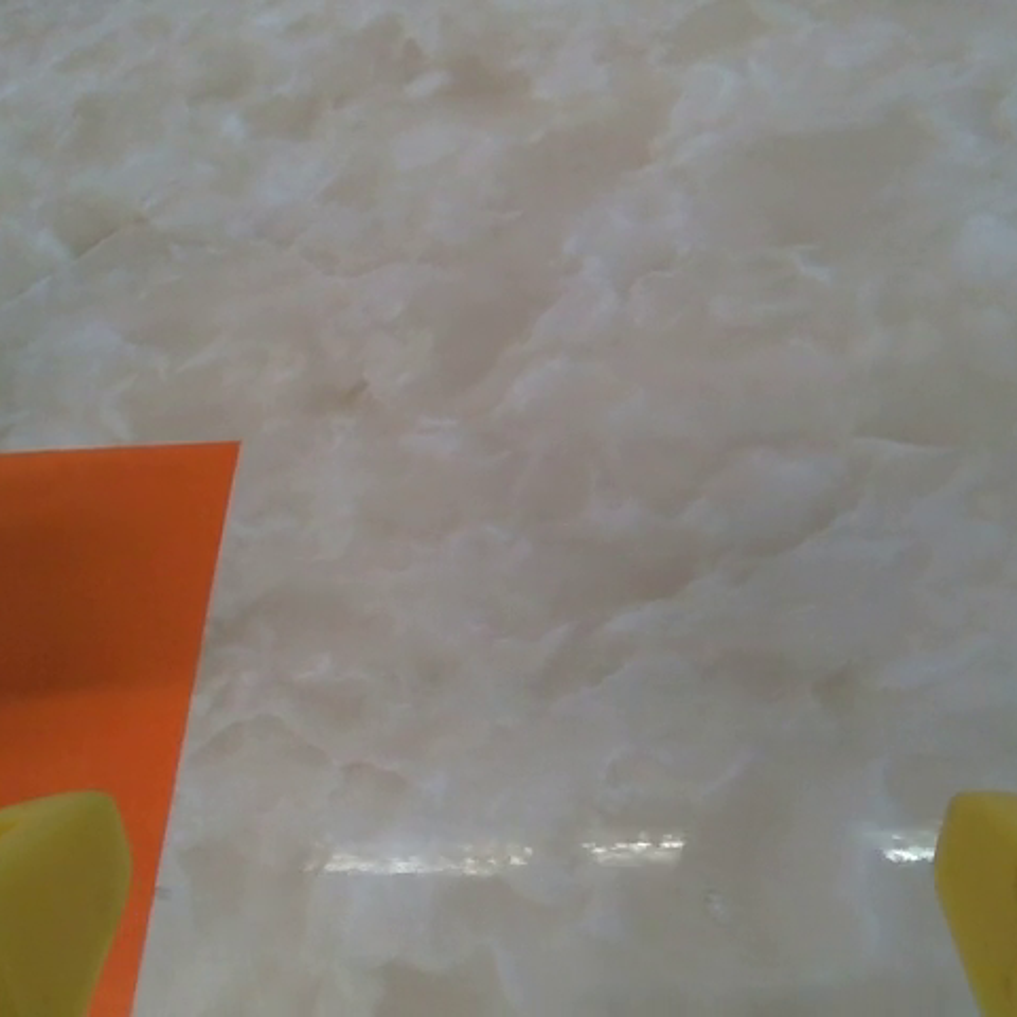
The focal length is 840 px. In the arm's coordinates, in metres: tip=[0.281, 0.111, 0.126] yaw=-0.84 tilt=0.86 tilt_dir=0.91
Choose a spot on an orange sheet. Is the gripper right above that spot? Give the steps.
Orange sheet: pixel (30, 587)
Going straight down, the gripper lands at: (631, 847)
Gap right in the image ≈ -0.185 m
Gap up in the image ≈ 0.077 m
Image right, in the arm's axes = (cos(yaw), sin(yaw)) = (cos(-0.84), sin(-0.84)) = (0.667, -0.745)
Image up, in the arm's axes = (-sin(yaw), cos(yaw)) = (0.745, 0.667)
Move = gap right × image right + gap up × image up = -0.185 × (0.667, -0.745) + 0.077 × (0.745, 0.667) = (-0.066, 0.189) m
Target = tip + move = (0.281, 0.111) + (-0.066, 0.189) = (0.215, 0.300) m
Length of the move = √((-0.066)² + 0.189²) = 0.200 m
Lined up (within 0.02 m)? 0.200 ≥ 0.02, so no
